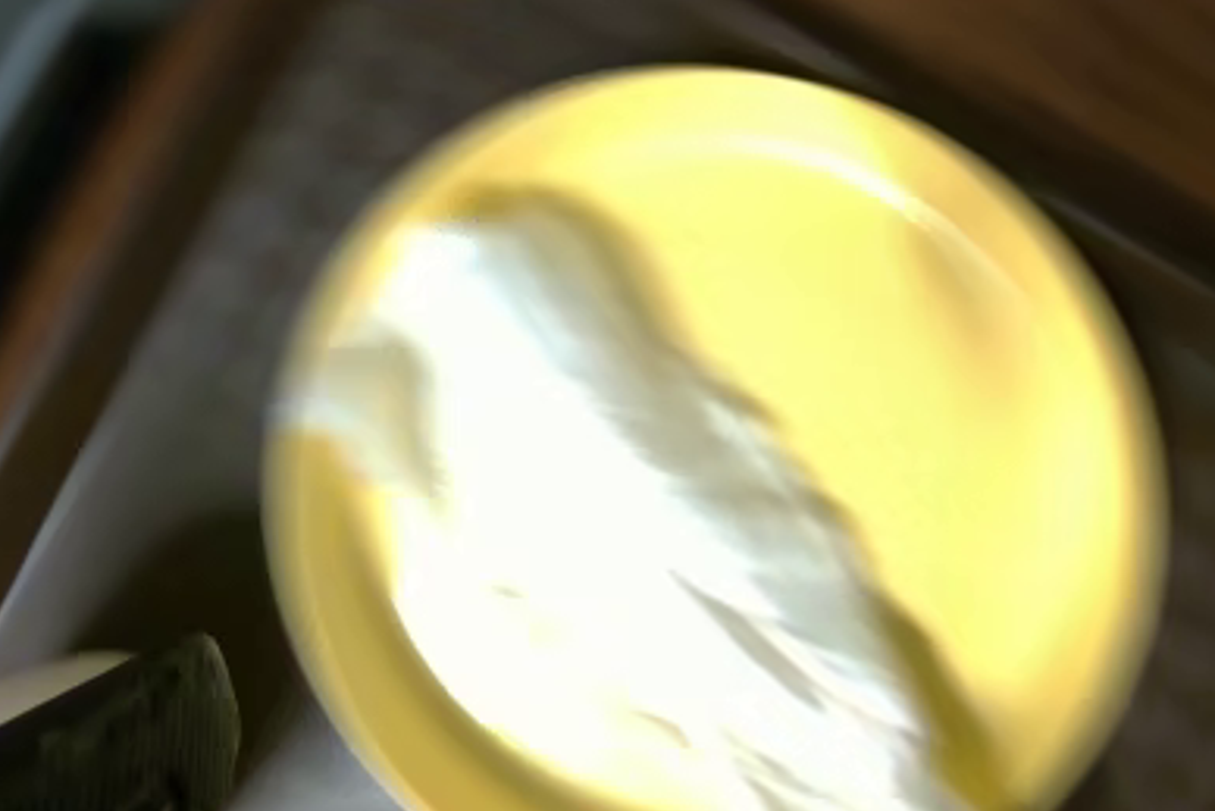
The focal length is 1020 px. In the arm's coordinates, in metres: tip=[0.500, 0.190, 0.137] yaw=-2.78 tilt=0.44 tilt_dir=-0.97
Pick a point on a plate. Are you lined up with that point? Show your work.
Plate: pixel (872, 286)
Spot straight below the gripper: (789, 506)
Gap right in the picture ≈ 0.018 m
Gap up in the picture ≈ 0.050 m
Picture right, in the arm's axes = (cos(yaw), sin(yaw)) = (cos(-2.78), sin(-2.78)) = (-0.935, -0.354)
Picture up, in the arm's axes = (-sin(yaw), cos(yaw)) = (0.354, -0.935)
Move = gap right × picture right + gap up × picture up = 0.018 × (-0.935, -0.354) + 0.050 × (0.354, -0.935) = (0.001, -0.053) m
New position = tip + move = (0.500, 0.190) + (0.001, -0.053) = (0.501, 0.137) m
Length of the move = √(0.001² + (-0.053)²) = 0.053 m
Lined up (within 0.02 m)? 0.053 ≥ 0.02, so no
